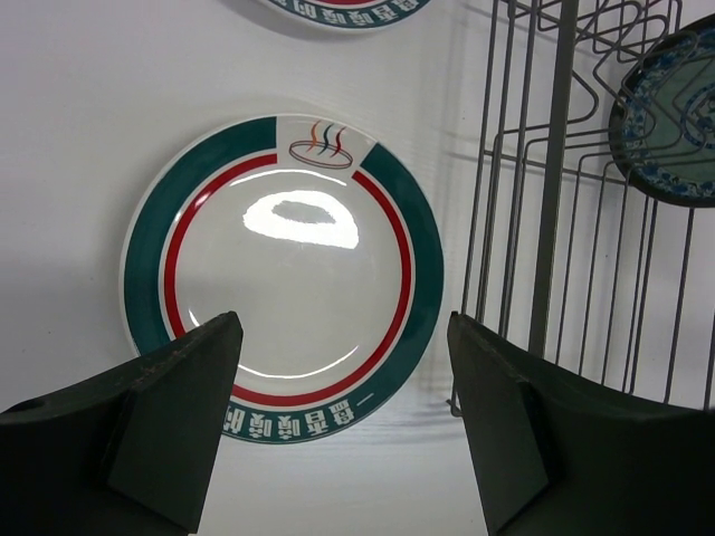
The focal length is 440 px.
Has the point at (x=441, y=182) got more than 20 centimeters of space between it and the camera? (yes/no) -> yes
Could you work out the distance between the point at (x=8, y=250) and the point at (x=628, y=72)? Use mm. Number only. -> 491
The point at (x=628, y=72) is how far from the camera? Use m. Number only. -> 0.398
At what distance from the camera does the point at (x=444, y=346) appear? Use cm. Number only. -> 33.9
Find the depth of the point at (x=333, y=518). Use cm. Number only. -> 31.1
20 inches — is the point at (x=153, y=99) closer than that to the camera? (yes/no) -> yes
